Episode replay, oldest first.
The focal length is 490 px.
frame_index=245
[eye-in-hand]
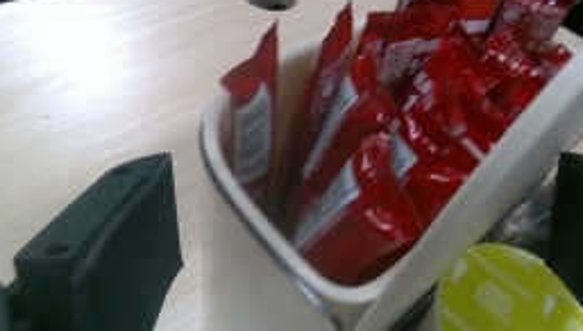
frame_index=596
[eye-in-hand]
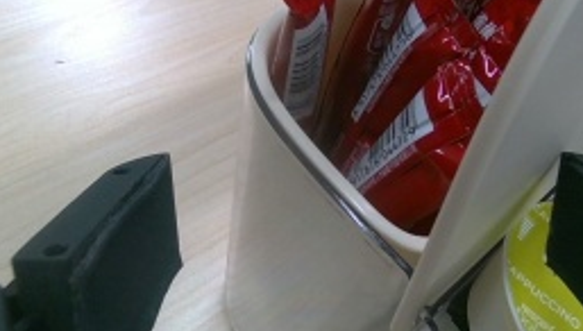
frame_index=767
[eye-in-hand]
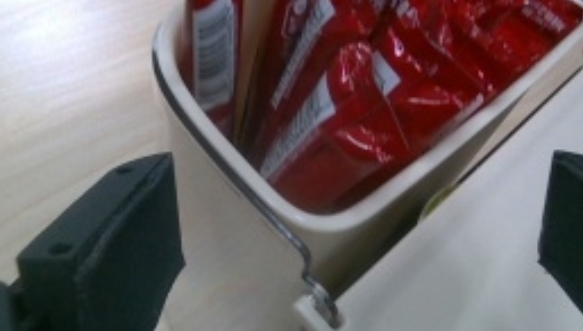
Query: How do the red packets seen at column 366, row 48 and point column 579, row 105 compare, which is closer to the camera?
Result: The nearer one is the red packets seen at column 366, row 48.
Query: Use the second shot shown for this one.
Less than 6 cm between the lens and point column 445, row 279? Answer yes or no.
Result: No.
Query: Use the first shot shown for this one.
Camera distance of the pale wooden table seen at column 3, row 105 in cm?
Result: 30.8 cm.
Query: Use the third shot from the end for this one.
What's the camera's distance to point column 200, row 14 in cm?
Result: Its depth is about 40.7 cm.
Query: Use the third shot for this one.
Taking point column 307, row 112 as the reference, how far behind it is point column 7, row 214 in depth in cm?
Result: Approximately 12.1 cm.
